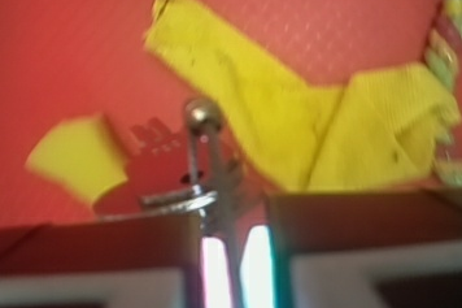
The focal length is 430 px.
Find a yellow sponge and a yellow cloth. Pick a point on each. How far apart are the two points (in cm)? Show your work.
Yellow sponge: at (77, 156), depth ≈ 21.9 cm
Yellow cloth: at (285, 112), depth ≈ 22.3 cm
Difference across the image ≈ 11.0 cm
Depth difference = 22.3 - 21.9 = 0.4 cm
Distance = sqrt(difference across the image^2 + depth difference^2) = sqrt(11.0^2 + 0.4^2) = 11.0 cm
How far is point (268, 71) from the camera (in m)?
0.220
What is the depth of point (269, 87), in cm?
22.1
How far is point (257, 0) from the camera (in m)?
0.241
